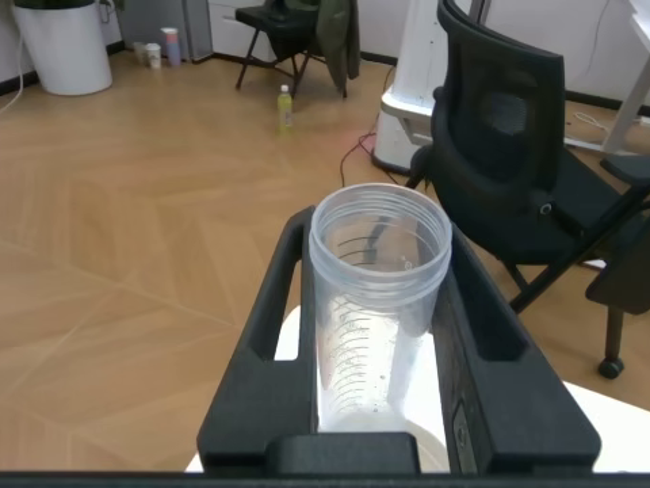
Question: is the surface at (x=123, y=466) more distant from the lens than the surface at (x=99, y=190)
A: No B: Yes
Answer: A

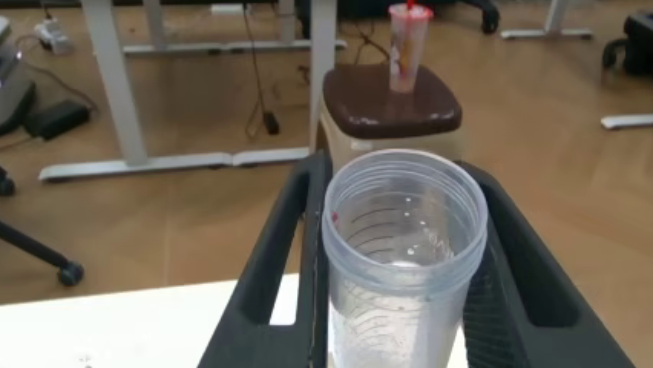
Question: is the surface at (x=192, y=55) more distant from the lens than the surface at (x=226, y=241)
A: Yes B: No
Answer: A

